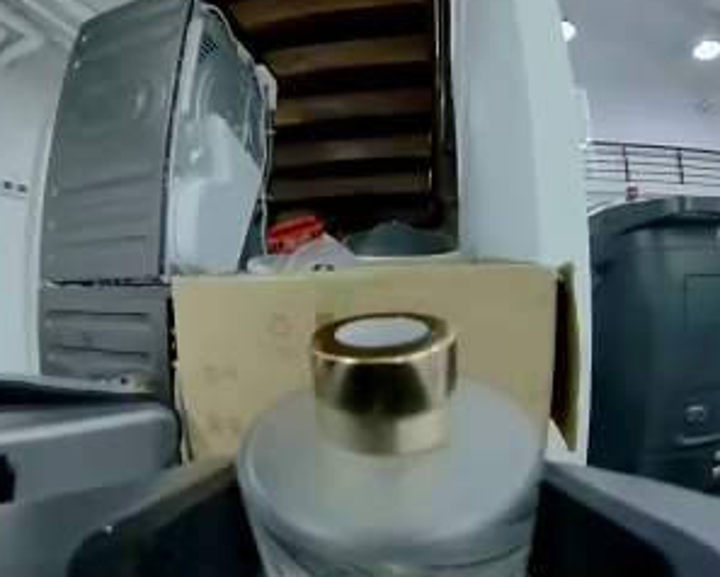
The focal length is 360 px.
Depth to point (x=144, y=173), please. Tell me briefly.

Point (x=144, y=173) has a depth from the camera of 80.7 cm.

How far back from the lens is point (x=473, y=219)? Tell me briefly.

Looking through the camera, point (x=473, y=219) is about 157.4 cm away.

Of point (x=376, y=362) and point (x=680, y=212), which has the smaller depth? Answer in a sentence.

Looking at point (x=376, y=362) and point (x=680, y=212), what sits nearer the lens is point (x=376, y=362).

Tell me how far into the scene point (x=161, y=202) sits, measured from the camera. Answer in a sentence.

Relative to the camera, point (x=161, y=202) sits at a depth of 79.9 cm.

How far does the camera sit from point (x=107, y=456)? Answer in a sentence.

From where the picture was taken, point (x=107, y=456) is about 9.8 cm away.

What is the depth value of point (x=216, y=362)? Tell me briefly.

The image puts point (x=216, y=362) at a depth of 47.4 cm.

